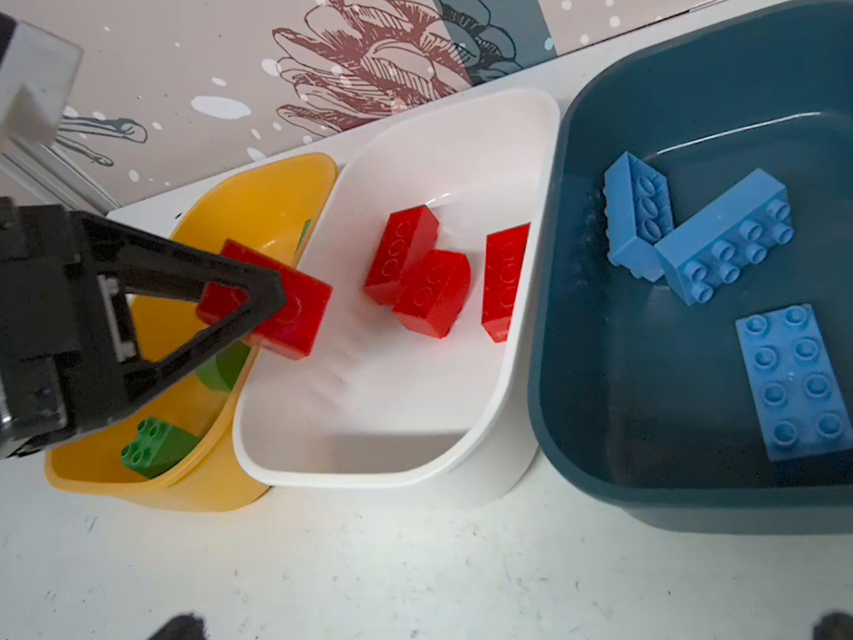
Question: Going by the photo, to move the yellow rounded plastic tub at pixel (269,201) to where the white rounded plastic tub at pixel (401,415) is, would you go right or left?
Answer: right

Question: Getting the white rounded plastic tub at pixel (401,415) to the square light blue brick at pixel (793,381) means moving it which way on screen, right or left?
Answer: right

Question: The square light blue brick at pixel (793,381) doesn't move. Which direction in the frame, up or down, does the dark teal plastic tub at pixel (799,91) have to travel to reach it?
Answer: down

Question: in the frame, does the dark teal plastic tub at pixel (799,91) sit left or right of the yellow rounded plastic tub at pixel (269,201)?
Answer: right

